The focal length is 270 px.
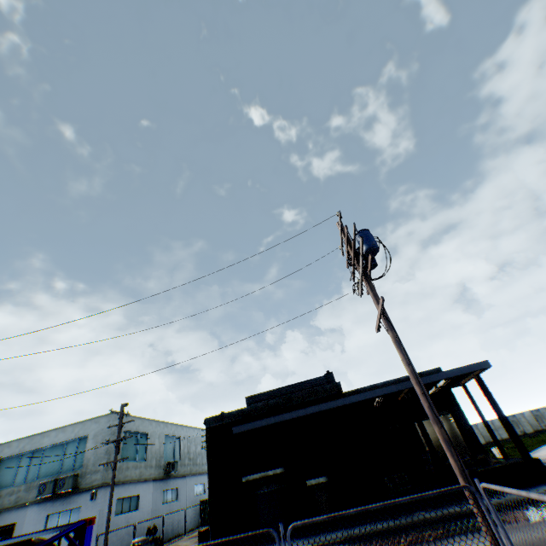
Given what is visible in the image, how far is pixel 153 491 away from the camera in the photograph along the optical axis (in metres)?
25.8

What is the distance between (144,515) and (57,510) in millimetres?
6806

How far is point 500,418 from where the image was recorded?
52.6 feet

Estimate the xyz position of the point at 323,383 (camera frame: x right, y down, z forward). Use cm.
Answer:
(410, 893, 2206)

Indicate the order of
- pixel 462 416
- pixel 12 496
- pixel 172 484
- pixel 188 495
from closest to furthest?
pixel 462 416 < pixel 12 496 < pixel 172 484 < pixel 188 495

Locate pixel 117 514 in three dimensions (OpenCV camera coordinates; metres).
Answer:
(-12.18, 18.92, 21.36)

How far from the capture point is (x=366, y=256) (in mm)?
8773

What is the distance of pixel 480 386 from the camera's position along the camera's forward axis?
56.0 ft

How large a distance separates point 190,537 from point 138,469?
7909 mm

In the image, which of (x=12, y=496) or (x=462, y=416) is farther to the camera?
(x=12, y=496)

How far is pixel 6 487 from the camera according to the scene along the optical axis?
2266 cm

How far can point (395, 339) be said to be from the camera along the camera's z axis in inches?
292

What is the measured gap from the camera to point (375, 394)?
16578 millimetres

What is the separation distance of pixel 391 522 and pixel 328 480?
3597 millimetres

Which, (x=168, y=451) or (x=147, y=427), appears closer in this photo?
(x=147, y=427)

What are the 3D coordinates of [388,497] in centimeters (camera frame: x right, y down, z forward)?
(643, 1251, 1519)

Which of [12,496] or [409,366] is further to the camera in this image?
[12,496]

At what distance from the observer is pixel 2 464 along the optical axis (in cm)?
2388

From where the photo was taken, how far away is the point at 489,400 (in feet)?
54.5

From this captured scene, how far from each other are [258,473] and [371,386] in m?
10.5

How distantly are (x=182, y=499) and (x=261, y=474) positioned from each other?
64.2ft

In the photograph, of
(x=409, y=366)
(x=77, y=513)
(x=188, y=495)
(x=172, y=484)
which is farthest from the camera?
(x=188, y=495)

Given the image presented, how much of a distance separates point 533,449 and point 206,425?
33957 millimetres
